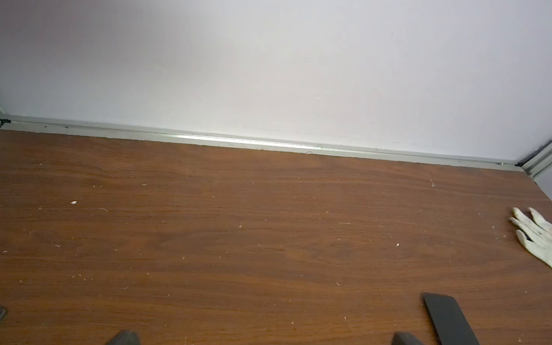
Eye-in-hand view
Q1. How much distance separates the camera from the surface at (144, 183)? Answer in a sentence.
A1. I'd say 0.385m.

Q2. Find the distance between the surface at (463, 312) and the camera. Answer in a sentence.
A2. It's roughly 0.349m from the lens.

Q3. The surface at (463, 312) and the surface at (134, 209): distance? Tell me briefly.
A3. Looks like 0.477m.

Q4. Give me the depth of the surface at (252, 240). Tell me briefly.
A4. 0.356m or so.

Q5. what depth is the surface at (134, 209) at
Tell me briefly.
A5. About 0.352m.

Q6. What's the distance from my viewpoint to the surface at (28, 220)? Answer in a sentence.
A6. Its depth is about 0.313m.

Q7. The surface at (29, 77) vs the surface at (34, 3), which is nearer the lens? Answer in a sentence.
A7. That would be the surface at (34, 3).

